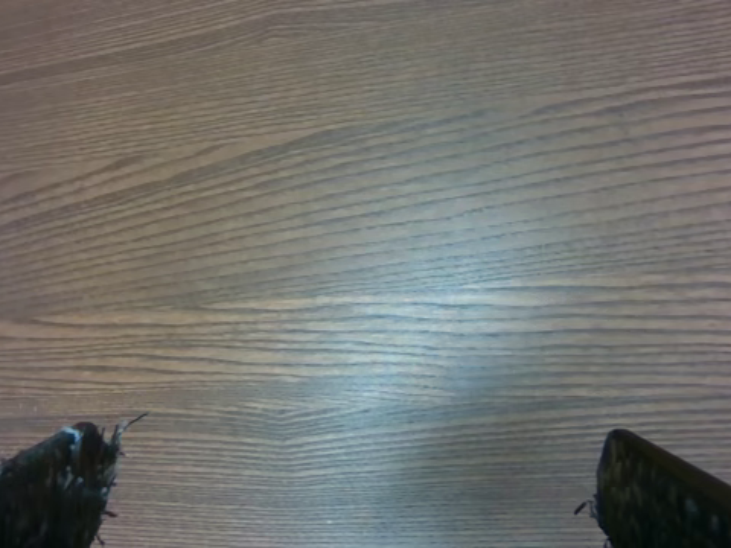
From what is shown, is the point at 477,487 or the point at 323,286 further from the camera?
the point at 323,286

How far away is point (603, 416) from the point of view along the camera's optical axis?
29.0cm

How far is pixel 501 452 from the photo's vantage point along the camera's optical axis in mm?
298

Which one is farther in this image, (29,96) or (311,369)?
(29,96)

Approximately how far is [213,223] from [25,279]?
0.162 m

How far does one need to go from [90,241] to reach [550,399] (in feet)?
1.134

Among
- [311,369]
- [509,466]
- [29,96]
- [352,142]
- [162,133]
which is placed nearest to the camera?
[509,466]

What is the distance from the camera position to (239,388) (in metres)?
0.334

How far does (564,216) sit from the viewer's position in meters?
0.313

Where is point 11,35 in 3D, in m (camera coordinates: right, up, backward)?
(-0.310, 0.209, -0.426)

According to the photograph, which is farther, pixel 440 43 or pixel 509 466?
pixel 440 43

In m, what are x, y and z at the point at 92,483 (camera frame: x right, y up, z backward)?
(-0.050, -0.038, -0.089)

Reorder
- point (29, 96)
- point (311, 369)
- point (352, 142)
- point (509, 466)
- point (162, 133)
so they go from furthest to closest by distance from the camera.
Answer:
1. point (29, 96)
2. point (162, 133)
3. point (352, 142)
4. point (311, 369)
5. point (509, 466)

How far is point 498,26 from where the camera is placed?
343 millimetres

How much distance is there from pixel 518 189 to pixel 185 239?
0.236 meters

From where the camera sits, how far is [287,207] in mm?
350

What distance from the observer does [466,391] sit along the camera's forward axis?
1.007ft

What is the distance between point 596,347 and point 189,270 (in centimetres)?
27.6

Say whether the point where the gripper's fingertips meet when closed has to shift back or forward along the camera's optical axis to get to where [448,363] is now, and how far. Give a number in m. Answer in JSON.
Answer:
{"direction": "forward", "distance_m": 0.217}

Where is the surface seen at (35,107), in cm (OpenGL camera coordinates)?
(-27.6, 14.0, -40.7)

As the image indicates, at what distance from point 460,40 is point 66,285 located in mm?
343

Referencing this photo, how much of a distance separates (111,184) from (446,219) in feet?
0.847

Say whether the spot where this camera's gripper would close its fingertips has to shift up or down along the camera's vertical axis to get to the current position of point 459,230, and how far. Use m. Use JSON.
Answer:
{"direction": "up", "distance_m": 0.063}

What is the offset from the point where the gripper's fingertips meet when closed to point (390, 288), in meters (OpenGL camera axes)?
(0.017, 0.025, -0.231)

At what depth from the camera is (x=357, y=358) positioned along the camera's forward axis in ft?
1.059

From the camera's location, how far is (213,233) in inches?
14.05

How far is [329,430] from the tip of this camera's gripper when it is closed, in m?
0.234
